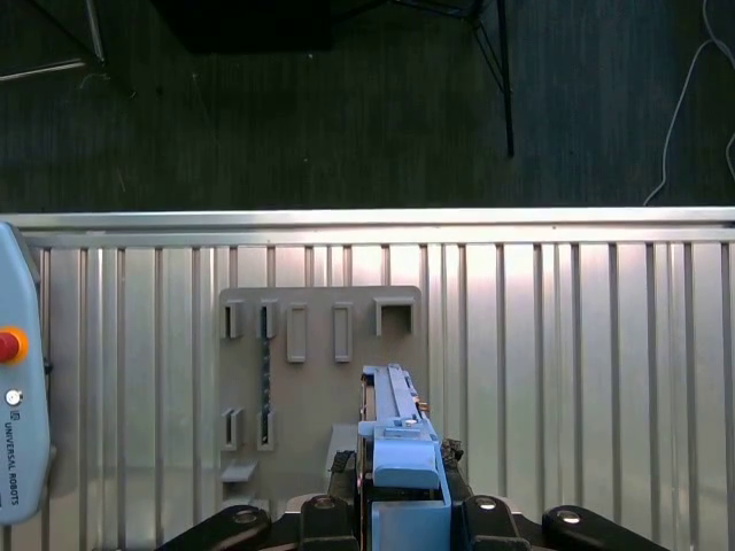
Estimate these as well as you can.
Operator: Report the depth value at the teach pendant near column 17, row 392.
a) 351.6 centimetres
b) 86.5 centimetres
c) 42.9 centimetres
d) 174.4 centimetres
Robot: c)
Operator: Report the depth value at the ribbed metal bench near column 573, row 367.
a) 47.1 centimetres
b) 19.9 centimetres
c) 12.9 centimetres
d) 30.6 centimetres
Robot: a)
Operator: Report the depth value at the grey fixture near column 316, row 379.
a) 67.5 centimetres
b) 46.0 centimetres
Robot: b)
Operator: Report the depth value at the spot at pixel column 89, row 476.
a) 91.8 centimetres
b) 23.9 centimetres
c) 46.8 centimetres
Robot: c)
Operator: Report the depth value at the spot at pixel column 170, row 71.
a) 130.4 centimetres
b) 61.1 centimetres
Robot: a)
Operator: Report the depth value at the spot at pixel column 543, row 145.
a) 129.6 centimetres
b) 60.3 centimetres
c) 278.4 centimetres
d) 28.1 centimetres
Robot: a)
